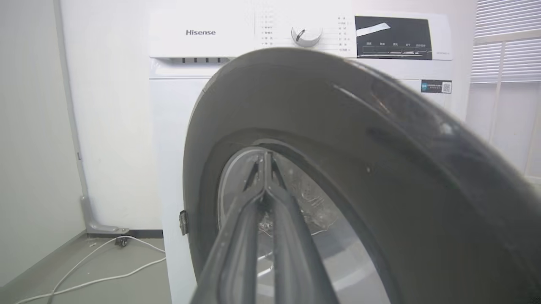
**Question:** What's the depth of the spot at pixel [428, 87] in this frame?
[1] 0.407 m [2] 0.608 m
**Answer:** 1

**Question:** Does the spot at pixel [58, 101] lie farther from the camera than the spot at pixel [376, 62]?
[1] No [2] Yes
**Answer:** 2

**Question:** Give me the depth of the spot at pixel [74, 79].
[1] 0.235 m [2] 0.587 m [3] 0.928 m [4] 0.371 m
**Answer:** 3

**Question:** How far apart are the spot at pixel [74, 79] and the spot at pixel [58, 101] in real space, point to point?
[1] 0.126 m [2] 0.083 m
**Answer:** 1

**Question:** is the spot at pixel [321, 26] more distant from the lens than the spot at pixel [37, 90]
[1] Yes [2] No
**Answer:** 2

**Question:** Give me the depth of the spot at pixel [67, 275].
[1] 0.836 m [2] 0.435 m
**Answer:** 1

